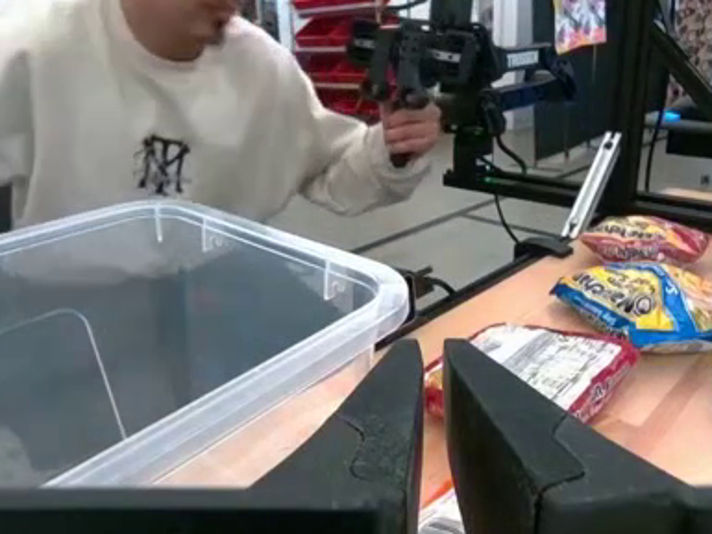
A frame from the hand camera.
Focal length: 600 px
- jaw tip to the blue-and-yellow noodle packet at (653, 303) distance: 39.9 cm.
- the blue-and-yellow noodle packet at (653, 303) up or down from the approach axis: Down.
